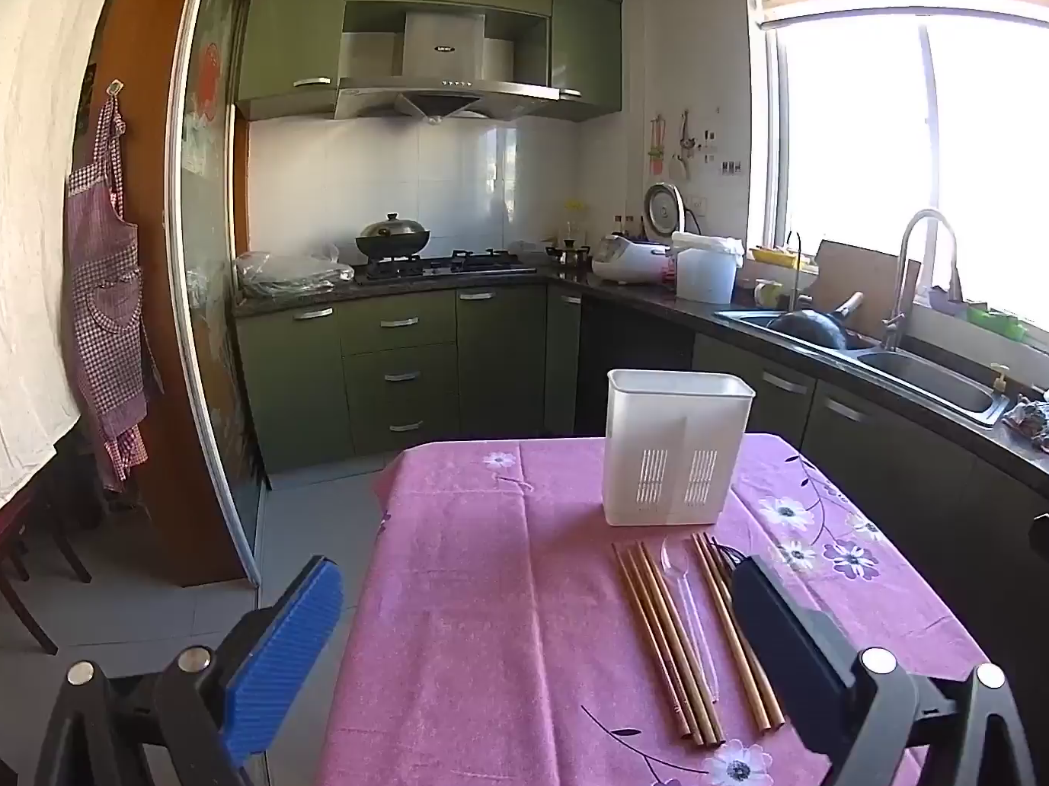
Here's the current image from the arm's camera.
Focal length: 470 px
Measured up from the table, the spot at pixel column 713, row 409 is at 14 centimeters.
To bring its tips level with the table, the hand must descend 22 centimeters.
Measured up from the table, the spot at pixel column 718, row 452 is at 9 centimeters.
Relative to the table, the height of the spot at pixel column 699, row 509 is 2 centimeters.
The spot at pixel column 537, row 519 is 0 centimeters above the table.
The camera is 31 centimeters above the table.
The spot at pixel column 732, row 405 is 15 centimeters above the table.
